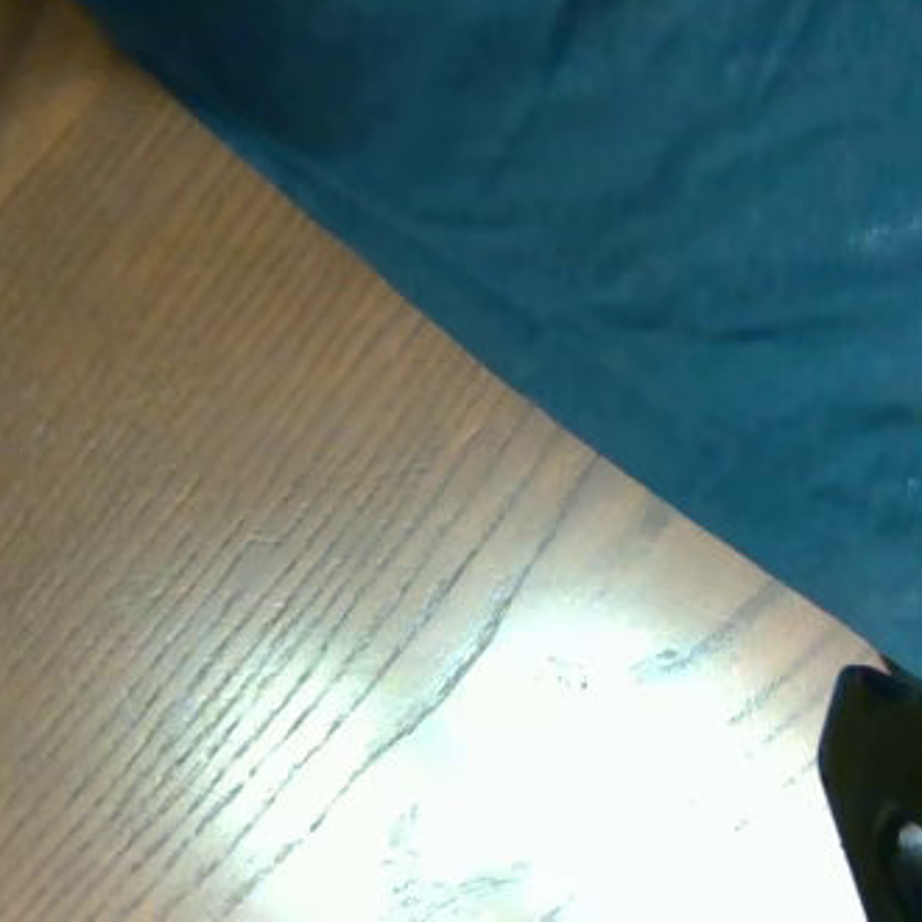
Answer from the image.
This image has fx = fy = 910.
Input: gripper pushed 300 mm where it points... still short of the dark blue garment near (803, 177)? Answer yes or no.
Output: No.
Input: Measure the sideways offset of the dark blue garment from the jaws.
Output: 100 mm right.
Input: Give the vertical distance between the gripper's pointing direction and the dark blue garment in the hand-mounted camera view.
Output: 34 mm up.
